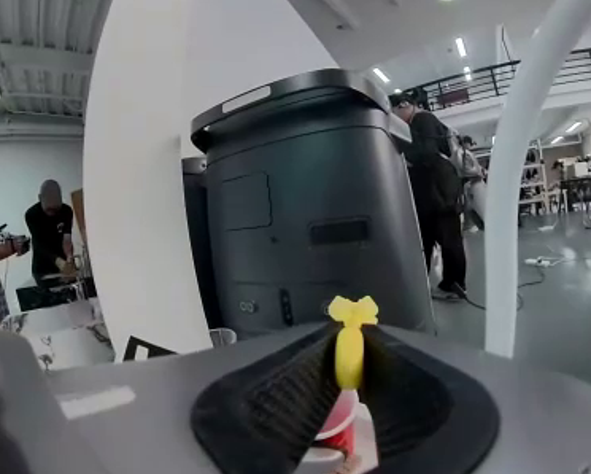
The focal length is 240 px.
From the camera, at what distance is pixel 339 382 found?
0.103 meters

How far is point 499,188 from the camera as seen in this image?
75mm

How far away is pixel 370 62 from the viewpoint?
4768 mm

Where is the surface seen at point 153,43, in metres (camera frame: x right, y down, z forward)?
(-0.422, -0.498, 0.511)

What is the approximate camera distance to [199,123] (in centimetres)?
53.6

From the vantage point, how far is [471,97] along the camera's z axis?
12.957 feet

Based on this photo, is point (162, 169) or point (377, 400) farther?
point (162, 169)

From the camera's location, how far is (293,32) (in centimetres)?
222.6

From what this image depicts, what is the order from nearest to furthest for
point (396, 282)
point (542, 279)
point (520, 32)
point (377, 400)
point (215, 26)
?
point (377, 400)
point (396, 282)
point (542, 279)
point (215, 26)
point (520, 32)

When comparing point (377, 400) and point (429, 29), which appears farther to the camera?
point (429, 29)

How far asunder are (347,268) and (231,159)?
1.236ft

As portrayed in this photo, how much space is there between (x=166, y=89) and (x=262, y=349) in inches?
28.53

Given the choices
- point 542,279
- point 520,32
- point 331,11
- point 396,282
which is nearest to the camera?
point 396,282

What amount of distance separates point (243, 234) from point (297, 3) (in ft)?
18.056

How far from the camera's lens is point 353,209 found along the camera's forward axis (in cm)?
45.6

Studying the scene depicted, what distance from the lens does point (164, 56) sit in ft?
1.775

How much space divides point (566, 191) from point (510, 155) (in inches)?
219.18

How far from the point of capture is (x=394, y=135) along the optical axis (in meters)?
0.472

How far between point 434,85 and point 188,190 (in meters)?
6.131

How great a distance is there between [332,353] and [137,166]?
62.2 cm

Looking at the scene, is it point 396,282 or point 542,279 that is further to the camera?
point 542,279

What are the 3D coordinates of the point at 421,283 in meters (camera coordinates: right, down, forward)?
(0.286, 0.116, 0.502)

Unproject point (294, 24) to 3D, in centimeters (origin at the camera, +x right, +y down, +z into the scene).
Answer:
(-14.3, -250.0, 224.9)
